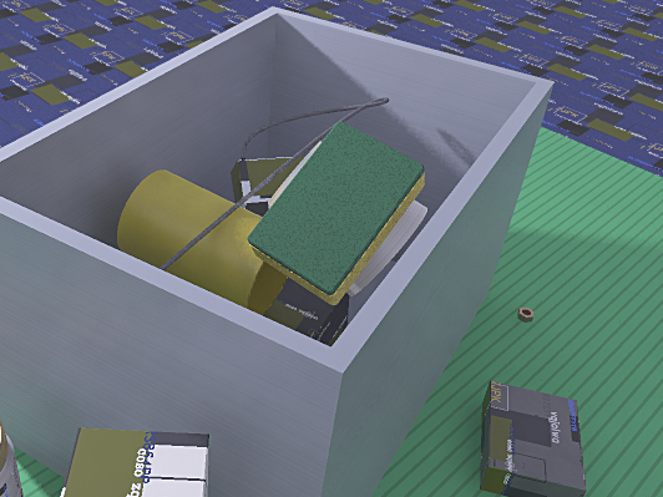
> How far off is the sponge at (x=337, y=212) from the mug at (x=211, y=260)?
A) 4 in
B) 2 in
A
> Compute the depth of the spot at pixel (x=501, y=416) in camera coordinates.
A) 82 in
B) 155 in
C) 43 in
D) 23 in
D
> Depth ordering question: the spot at pixel (x=251, y=50) in front of the spot at pixel (x=343, y=172) relative to the camera?
A) Yes
B) No
B
